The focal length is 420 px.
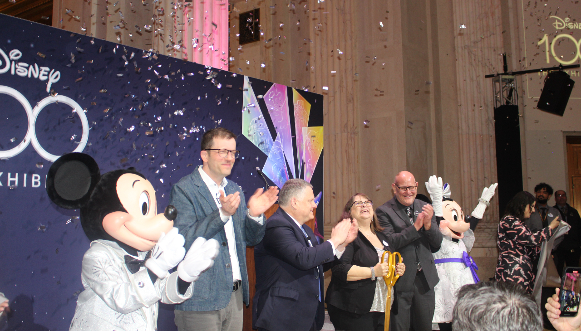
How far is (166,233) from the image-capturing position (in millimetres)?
2094

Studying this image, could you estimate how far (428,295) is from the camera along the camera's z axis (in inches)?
140

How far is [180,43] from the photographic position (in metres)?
4.12

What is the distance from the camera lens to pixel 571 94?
24.9ft

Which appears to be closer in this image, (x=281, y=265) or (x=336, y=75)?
(x=281, y=265)

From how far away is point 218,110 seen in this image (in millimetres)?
3314

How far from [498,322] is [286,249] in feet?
5.07

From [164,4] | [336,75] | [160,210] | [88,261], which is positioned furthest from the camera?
[336,75]

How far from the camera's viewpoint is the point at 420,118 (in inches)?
267

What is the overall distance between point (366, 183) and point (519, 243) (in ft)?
9.13

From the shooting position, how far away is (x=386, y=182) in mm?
6559

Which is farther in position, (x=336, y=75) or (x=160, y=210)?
(x=336, y=75)

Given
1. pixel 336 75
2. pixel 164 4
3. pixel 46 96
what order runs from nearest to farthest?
pixel 46 96 < pixel 164 4 < pixel 336 75

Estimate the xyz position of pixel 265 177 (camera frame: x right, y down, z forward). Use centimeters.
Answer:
(-22, 11, 362)

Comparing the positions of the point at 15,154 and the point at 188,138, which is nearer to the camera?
the point at 15,154

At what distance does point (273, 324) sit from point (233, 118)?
165cm

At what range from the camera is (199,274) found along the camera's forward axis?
6.57 ft

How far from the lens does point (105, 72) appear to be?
8.81ft

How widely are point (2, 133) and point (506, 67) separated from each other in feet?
22.3

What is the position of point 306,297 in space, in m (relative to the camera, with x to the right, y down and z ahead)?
(0.11, 0.86, 2.73)

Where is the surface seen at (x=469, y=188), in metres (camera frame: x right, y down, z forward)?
(2.91, 0.38, 6.78)

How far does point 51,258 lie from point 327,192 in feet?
15.7

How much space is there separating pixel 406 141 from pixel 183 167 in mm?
4322
